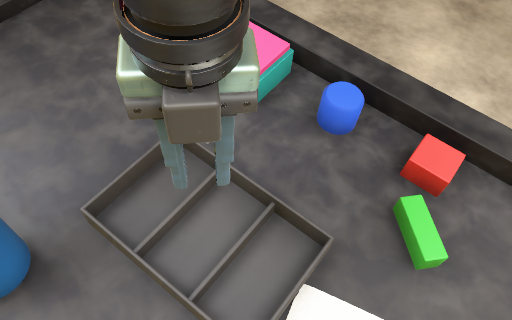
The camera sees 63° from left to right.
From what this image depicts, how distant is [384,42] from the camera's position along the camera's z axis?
1728 mm

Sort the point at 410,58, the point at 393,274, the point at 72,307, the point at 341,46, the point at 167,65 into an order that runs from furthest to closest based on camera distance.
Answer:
the point at 410,58 → the point at 341,46 → the point at 393,274 → the point at 72,307 → the point at 167,65

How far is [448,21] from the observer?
1827 mm

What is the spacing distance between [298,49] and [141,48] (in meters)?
0.406

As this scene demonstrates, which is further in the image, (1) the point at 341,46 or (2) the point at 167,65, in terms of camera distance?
(1) the point at 341,46

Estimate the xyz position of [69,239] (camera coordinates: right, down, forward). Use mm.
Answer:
(-196, 84, 440)

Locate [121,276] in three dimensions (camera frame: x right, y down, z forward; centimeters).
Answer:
(-13.6, 11.7, 42.1)

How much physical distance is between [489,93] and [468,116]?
126.5 centimetres

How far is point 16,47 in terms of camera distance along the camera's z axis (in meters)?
0.592

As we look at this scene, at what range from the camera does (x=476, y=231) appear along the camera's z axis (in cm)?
47.0

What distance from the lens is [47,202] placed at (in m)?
0.462

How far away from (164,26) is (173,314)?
29.8 centimetres

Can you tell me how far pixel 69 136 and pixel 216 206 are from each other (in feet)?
0.681

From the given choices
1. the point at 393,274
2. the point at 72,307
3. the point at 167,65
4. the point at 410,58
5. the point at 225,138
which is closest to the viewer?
the point at 167,65

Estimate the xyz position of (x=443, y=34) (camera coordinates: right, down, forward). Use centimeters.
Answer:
(79.7, -53.3, 177.6)

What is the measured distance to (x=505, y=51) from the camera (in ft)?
5.698

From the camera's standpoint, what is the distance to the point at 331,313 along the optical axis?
16.18 inches

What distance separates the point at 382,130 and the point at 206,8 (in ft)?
1.315

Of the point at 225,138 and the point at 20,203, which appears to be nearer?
the point at 225,138

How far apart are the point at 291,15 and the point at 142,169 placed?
0.316 meters

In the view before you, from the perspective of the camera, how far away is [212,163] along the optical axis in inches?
19.01

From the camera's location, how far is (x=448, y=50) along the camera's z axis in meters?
1.721
